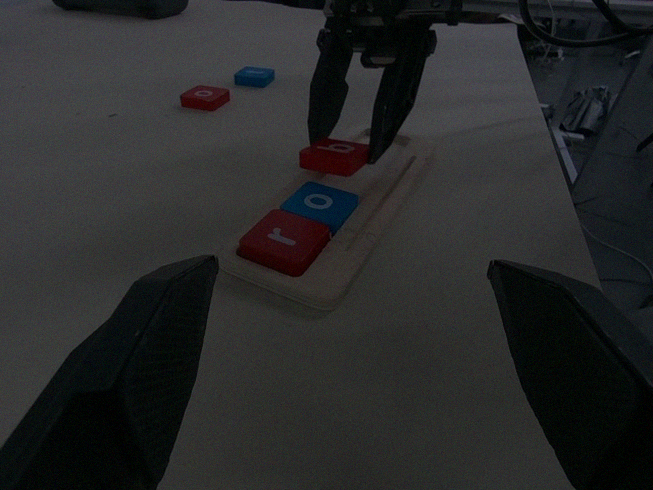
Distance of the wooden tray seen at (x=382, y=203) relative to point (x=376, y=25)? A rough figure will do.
Around 0.10 metres, point to point.
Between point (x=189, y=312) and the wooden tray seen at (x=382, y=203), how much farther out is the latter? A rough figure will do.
The wooden tray seen at (x=382, y=203) is farther by 0.14 metres.
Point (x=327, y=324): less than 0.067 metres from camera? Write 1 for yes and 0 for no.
0
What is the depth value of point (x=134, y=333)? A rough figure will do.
0.06 metres from the camera.
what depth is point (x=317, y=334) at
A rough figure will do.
That's 0.16 metres.
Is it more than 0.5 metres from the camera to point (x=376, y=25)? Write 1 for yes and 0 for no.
0
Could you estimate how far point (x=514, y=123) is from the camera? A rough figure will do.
The depth is 0.35 metres.
